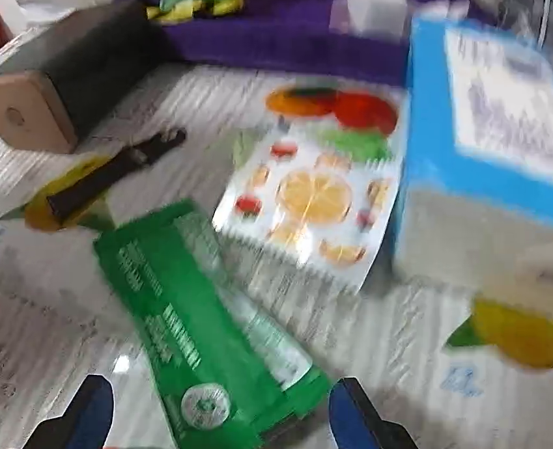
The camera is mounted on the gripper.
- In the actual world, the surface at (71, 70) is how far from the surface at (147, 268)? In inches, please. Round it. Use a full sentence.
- From the surface at (71, 70) to the surface at (147, 268) it is 6 in.
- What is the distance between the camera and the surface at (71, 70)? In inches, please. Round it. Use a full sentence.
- Along the camera's viewing axis, the surface at (71, 70) is 9 in out.
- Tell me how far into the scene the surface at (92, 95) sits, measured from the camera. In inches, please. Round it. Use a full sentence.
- Measured from the camera, the surface at (92, 95) is 9 in away.
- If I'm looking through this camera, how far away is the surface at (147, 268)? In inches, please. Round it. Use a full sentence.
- Along the camera's viewing axis, the surface at (147, 268) is 7 in out.
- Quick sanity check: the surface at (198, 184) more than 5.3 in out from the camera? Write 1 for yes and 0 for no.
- 1
